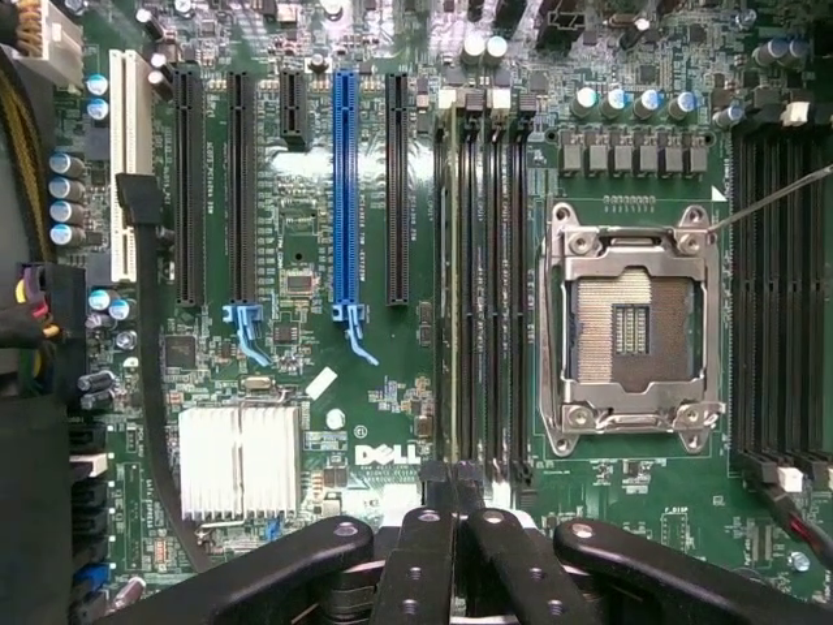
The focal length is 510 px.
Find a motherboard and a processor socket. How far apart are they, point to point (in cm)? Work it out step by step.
Motherboard: pixel (326, 158), depth ≈ 20.4 cm
Processor socket: pixel (633, 324), depth ≈ 20.8 cm
Gap across the image ≈ 14.1 cm
Depth gap = 20.8 - 20.4 = 0.4 cm
Distance = √(gap across the image² + depth gap²) = √(14.1² + 0.4²) = 14.1 cm
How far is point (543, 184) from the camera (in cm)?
20.8
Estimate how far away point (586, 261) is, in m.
0.203
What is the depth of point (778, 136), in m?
0.205
